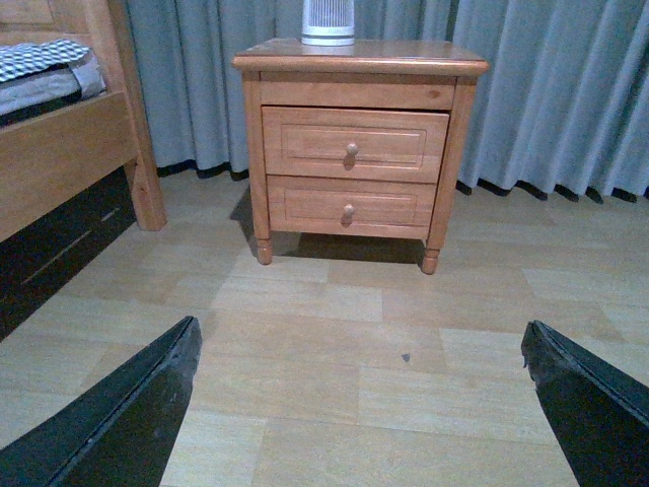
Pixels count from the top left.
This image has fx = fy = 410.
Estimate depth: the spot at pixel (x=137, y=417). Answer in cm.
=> 7.4 centimeters.
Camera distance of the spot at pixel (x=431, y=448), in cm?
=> 60.3 centimeters.
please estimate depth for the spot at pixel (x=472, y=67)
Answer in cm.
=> 72.7 centimeters.
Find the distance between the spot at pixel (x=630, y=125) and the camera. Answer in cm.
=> 113.4 centimeters.
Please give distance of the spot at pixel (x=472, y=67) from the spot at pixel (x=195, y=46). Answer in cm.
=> 77.5 centimeters.
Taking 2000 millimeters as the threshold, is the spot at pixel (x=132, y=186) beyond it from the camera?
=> No.
